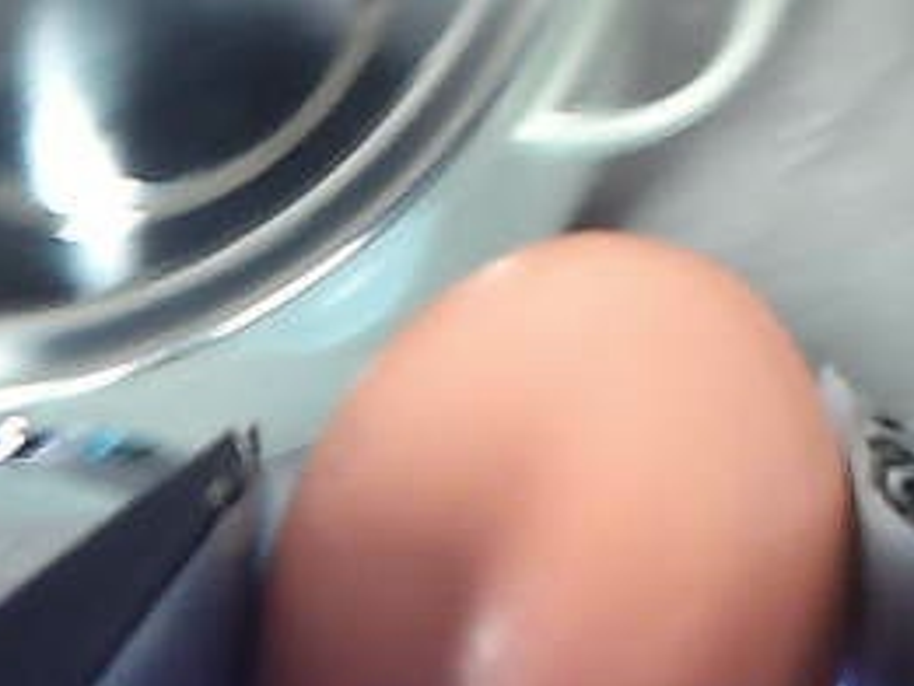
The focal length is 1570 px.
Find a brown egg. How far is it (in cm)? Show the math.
Position in the image: (562, 575)
Edges: (271, 584), (836, 664)
Apparent size = sqrt((836 - 271)^2 + (664 - 584)^2) = 571 px
Real size: about 4.2 cm
Distance = focal length * real size / apparent size = 1570 * 4.2 / 571 = 11.5 cm
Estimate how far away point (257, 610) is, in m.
0.121
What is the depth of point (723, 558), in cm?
11.0
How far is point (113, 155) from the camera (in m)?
0.389
